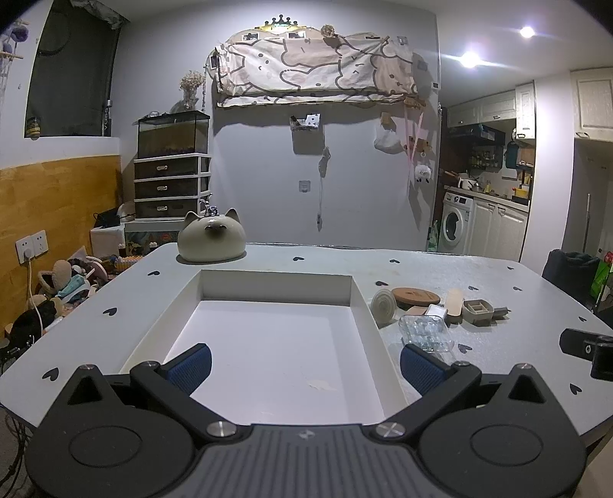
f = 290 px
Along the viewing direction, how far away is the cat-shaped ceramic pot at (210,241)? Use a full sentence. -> Measured from the camera, the cat-shaped ceramic pot at (210,241) is 63.5 centimetres away.
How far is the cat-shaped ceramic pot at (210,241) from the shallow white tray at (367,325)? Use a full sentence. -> Taking depth into account, the cat-shaped ceramic pot at (210,241) and the shallow white tray at (367,325) are 42.7 centimetres apart.
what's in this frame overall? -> A gripper's black jaws in front of a table holding an open bin and some small items, in a room with a kitchen area at the back right.
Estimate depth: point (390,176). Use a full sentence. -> Seen from the camera, point (390,176) lies at a depth of 128.2 centimetres.
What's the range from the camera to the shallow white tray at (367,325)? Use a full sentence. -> Measured from the camera, the shallow white tray at (367,325) is 37.5 centimetres away.
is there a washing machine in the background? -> Yes, there's a front-loading one at the back right.
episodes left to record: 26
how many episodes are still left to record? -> 26 episodes
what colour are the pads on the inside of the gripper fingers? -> dark blue
